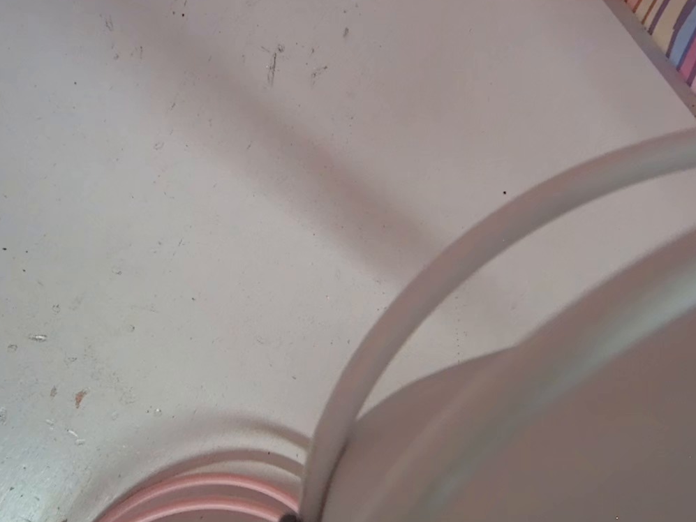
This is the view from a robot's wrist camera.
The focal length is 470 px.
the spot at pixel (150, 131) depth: 0.241 m
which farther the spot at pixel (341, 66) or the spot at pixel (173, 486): the spot at pixel (341, 66)
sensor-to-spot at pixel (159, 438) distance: 0.246 m
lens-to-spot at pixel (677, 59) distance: 0.453 m
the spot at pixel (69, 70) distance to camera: 0.224 m
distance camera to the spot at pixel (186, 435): 0.252 m
